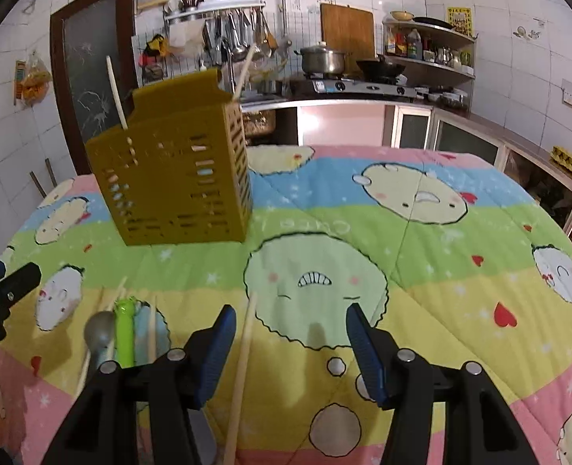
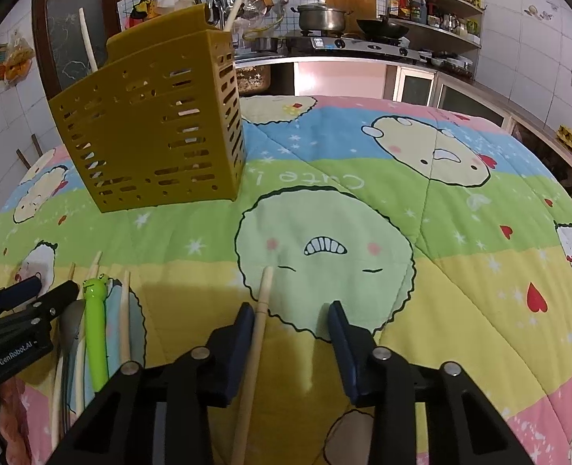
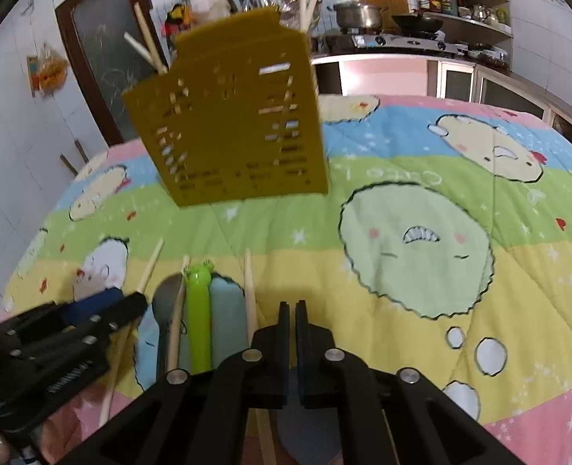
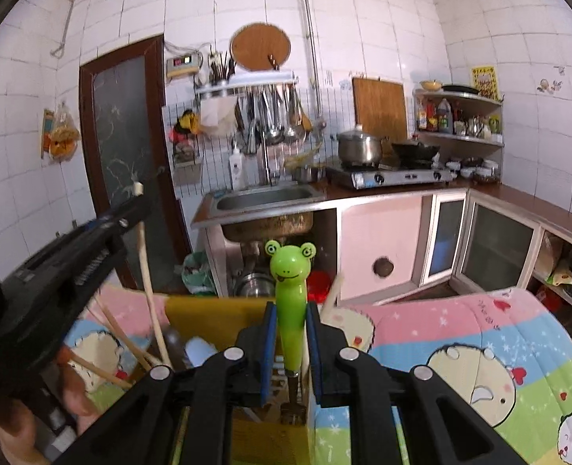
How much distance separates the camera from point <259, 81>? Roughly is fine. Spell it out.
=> One thousand one hundred ninety-four millimetres
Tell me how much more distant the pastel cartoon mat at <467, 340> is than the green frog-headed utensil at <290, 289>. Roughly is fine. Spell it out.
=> One hundred thirty-eight millimetres
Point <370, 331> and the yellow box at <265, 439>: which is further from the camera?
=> Point <370, 331>
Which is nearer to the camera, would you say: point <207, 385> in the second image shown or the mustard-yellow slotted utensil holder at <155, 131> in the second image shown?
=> Point <207, 385> in the second image shown
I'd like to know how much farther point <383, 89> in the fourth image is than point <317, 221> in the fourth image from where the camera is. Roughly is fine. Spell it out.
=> One hundred eighty-three millimetres
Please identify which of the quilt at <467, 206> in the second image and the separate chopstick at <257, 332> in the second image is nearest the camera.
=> The separate chopstick
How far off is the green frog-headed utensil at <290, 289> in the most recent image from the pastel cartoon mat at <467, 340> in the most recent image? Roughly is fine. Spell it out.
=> Three hundred twenty-one millimetres
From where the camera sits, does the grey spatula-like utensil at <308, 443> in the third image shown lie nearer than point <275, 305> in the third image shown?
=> Yes
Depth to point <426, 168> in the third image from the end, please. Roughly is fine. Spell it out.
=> One hundred ninety-eight millimetres
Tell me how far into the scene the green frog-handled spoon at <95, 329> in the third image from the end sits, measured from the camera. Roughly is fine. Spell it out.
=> One hundred five millimetres
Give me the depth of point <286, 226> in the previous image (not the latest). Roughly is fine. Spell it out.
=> One hundred seventy-five millimetres
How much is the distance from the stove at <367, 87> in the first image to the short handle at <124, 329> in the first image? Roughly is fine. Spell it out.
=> One thousand three hundred sixty-seven millimetres
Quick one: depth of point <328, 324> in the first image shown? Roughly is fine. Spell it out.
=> One hundred fifty-five millimetres
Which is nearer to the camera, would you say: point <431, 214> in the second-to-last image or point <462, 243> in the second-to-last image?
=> Point <462, 243> in the second-to-last image
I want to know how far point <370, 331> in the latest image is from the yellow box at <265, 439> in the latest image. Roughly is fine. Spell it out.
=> Two hundred thirty-four millimetres
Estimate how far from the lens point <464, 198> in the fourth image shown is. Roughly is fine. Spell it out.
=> One thousand one hundred sixty-nine millimetres
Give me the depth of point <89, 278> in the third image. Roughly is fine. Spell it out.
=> One hundred eighty-seven millimetres
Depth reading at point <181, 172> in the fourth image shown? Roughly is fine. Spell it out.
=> One thousand three hundred forty-three millimetres
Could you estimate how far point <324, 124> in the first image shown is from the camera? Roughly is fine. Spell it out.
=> One thousand one hundred twenty-five millimetres
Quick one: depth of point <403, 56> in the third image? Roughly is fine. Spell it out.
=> Eight hundred six millimetres
